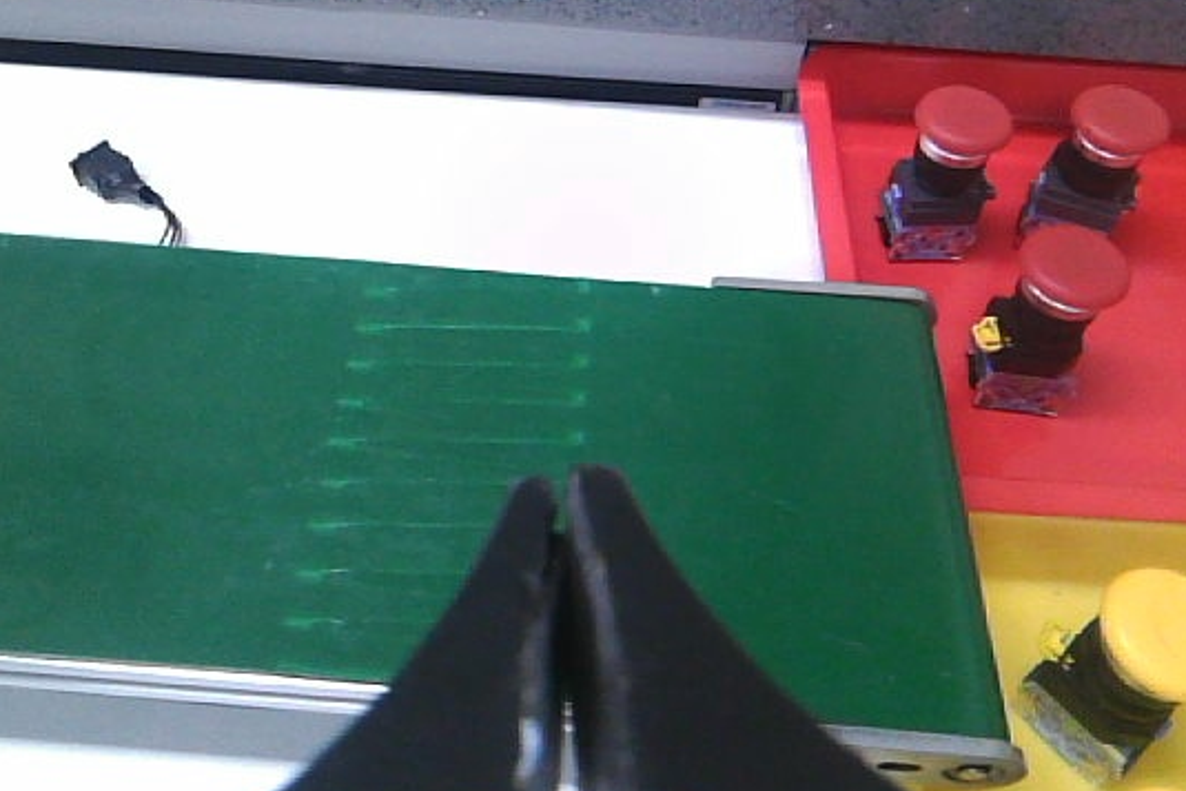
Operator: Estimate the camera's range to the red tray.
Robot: From where the picture was taken, the red tray is about 432 millimetres away.
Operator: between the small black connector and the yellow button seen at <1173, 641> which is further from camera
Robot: In terms of distance to the camera, between the small black connector and the yellow button seen at <1173, 641> the larger belongs to the small black connector.
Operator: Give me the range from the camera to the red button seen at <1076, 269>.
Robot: The camera's distance to the red button seen at <1076, 269> comes out to 389 millimetres.
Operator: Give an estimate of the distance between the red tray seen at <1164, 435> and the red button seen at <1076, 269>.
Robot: The distance from the red tray seen at <1164, 435> to the red button seen at <1076, 269> is 96 millimetres.
